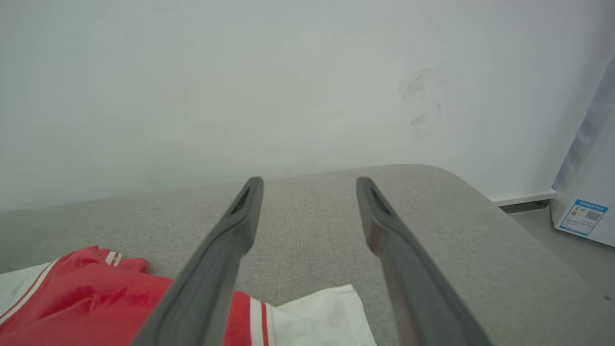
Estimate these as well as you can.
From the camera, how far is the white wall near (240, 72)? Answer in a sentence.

The distance from the camera to the white wall near (240, 72) is 50.8 cm.

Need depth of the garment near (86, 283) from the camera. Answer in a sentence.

The z-distance from the camera to the garment near (86, 283) is 19.5 cm.

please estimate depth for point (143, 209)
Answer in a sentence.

Point (143, 209) appears at a camera distance of 37.7 cm.

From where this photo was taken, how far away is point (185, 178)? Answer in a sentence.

The depth at point (185, 178) is 61.7 cm.

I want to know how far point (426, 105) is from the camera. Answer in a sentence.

The depth at point (426, 105) is 57.7 cm.

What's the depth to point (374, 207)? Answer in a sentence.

In camera coordinates, point (374, 207) has a depth of 8.8 cm.

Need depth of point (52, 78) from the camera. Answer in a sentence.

The camera is separated from point (52, 78) by 47.8 cm.

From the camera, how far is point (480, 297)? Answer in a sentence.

Point (480, 297) appears at a camera distance of 21.4 cm.

